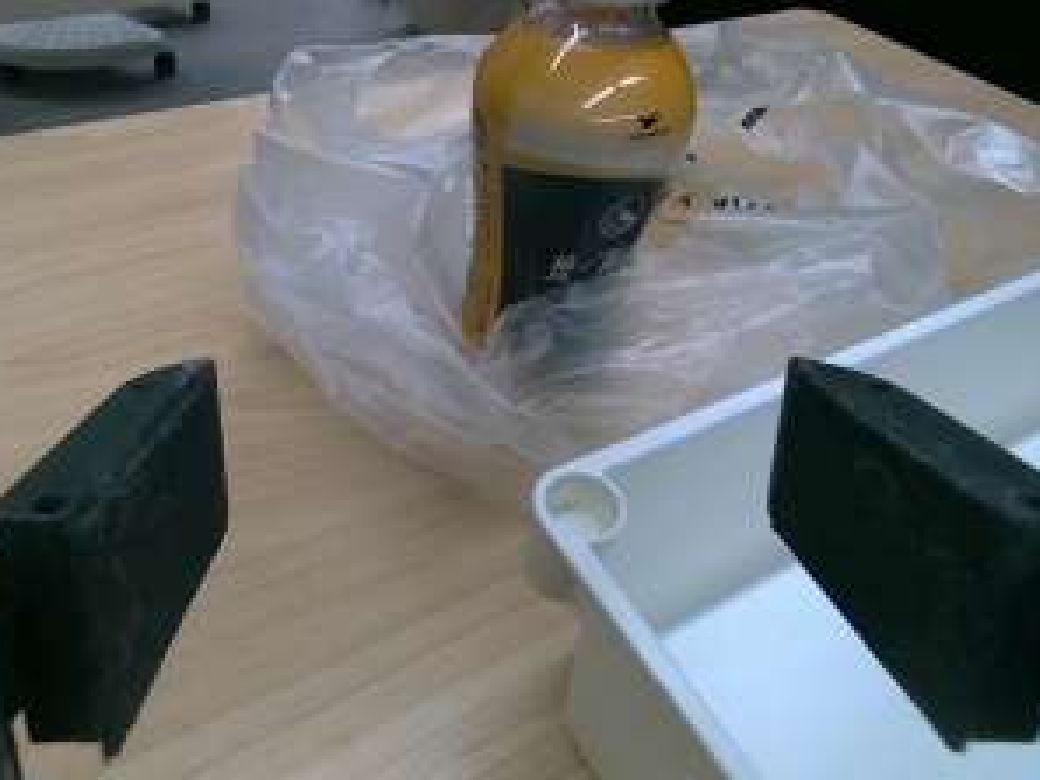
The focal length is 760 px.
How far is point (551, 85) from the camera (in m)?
0.179
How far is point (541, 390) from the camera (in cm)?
17.4
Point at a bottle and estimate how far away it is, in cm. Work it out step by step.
Pixel: (583, 89)
Endpoints: (475, 138), (685, 148)
Size in pixels = sqrt((685 - 475)**2 + (148 - 138)**2) = 210 px
True size ~ 5.2 cm
Depth = focal length * true size / size in pixels = 760 * 5.2 / 210 = 18.8 cm
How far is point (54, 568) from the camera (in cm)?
6.4
